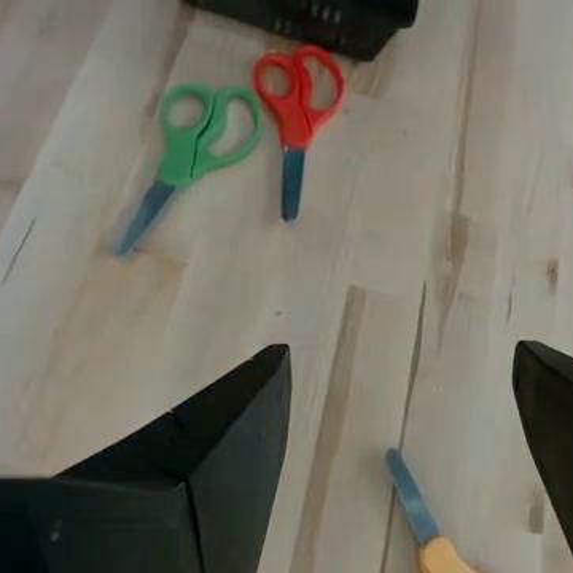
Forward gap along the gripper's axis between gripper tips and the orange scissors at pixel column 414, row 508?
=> 107 mm
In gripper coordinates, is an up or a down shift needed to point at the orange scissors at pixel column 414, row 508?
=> down
